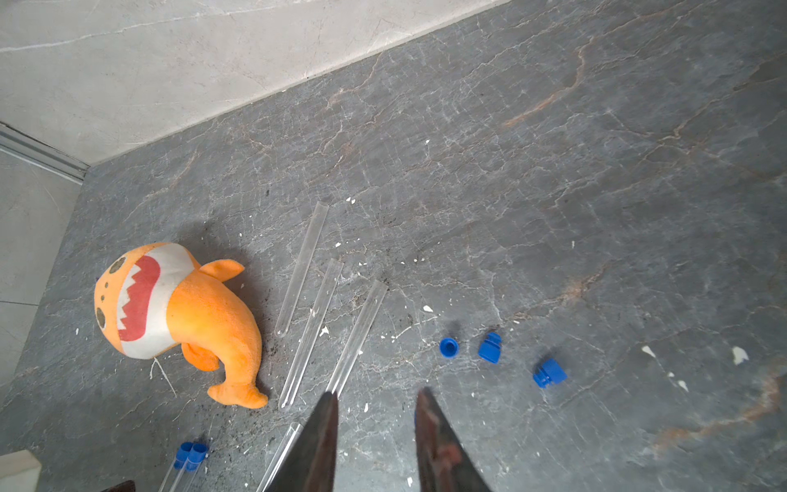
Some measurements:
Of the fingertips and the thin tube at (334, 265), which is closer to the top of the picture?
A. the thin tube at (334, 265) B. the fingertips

A.

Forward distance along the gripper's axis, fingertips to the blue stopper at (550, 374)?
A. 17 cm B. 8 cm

B.

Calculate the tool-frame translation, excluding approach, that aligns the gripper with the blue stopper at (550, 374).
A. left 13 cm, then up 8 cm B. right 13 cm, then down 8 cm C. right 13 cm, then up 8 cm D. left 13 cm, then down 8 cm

B.

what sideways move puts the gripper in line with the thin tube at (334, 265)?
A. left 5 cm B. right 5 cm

A.

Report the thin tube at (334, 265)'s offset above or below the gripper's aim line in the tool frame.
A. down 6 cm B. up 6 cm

A.

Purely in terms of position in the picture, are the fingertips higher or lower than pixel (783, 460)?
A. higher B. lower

A.

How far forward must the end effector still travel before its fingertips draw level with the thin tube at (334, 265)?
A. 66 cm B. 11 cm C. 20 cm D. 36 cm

C.

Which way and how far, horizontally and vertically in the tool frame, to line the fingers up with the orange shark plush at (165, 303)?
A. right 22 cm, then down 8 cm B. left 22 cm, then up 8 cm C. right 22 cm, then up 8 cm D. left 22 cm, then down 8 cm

D.

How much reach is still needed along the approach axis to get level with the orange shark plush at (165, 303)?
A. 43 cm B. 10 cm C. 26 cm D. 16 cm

D.

